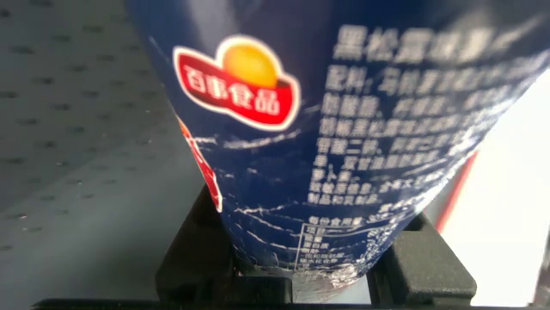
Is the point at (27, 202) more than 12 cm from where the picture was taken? yes
